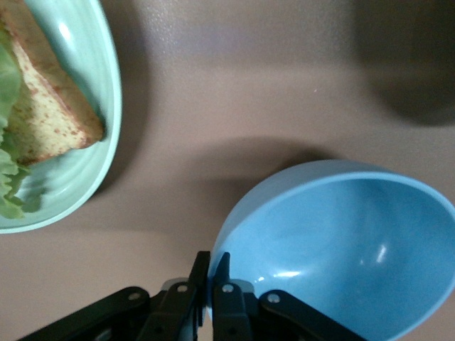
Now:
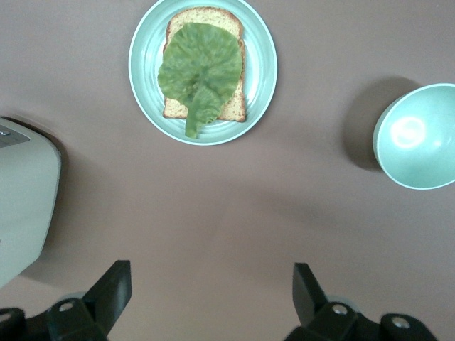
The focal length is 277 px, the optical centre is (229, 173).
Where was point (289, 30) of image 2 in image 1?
out of view
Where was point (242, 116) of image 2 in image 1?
[81, 134]
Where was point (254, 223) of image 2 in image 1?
hidden
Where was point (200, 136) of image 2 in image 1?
[44, 199]
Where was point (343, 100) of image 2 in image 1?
out of view
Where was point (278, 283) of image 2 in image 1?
out of view
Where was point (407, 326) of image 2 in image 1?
on the gripper
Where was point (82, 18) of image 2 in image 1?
out of view
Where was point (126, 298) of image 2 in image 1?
on the gripper
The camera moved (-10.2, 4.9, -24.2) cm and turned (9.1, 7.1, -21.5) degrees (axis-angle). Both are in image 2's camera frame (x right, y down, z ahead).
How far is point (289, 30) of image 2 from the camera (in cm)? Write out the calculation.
Same point in image 1: out of view, so can't triangulate
Estimated depth ≈ 36.5 cm
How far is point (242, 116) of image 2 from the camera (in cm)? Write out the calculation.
Same point in image 1: (81, 134)
Lens distortion: small
Corrected for the turn = (81, 134) rotated by (-9.1, -7.1, 21.5) degrees = (57, 116)
Parallax in x = 57 - 242 = -185 px
Pixels from centre = 57 - 229 = -172 px
Depth = (focal length * move right - pixels from centre * move ahead) / parallax = (277 * (-10.2) - (-172) * (-24.2)) / (-185) = (-2825.4 - 4162.4) / (-185) = -6987.8 / (-185) = 37.8 cm
